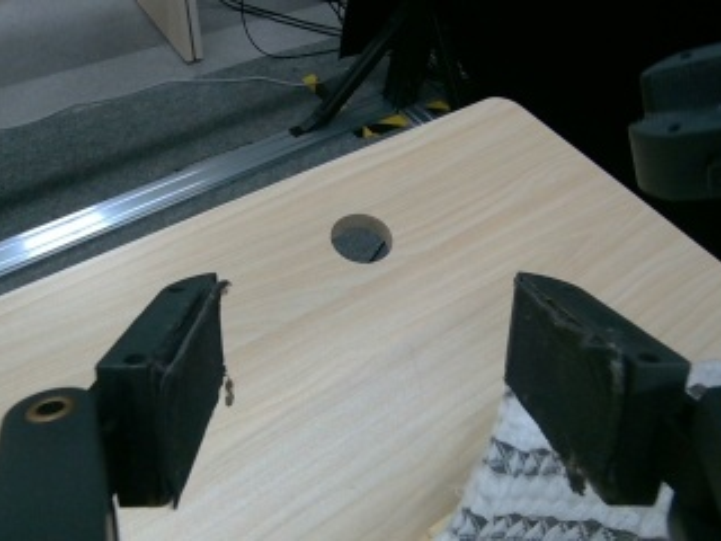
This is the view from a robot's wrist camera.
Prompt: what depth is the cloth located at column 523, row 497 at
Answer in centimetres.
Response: approximately 28.5 centimetres

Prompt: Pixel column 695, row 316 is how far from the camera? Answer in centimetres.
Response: approximately 39.2 centimetres

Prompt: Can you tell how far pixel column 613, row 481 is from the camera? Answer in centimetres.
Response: approximately 6.6 centimetres

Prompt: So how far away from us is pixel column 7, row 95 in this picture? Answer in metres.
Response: approximately 1.327 metres

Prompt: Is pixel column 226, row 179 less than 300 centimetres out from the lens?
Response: yes

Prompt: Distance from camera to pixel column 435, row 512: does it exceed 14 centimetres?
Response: yes

